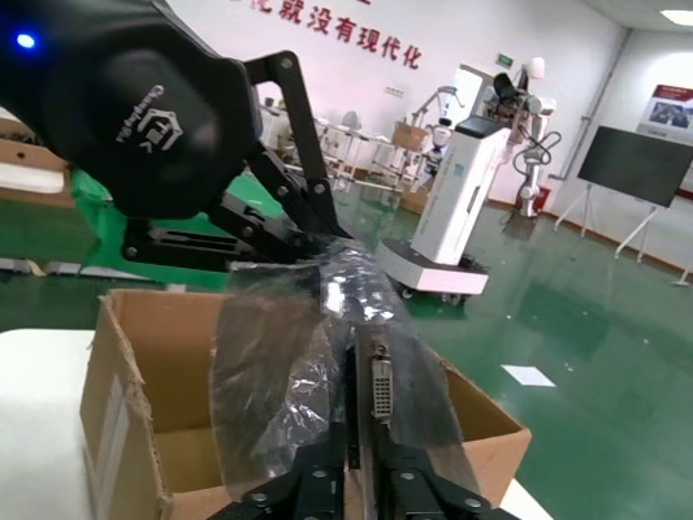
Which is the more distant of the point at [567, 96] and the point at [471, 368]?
Of the point at [567, 96] and the point at [471, 368], the more remote from the camera is the point at [567, 96].
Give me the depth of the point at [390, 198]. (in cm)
The point at [390, 198] has a depth from the camera of 671 cm.
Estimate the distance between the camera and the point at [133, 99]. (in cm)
The point at [133, 99] has a depth from the camera of 19 cm.
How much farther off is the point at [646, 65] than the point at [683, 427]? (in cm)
The difference in camera distance, the point at [646, 65] minus the point at [683, 427], is 468 cm.
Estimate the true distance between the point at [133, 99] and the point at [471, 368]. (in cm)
Measured point to point, the point at [133, 99] and the point at [471, 368] are 266 cm apart.
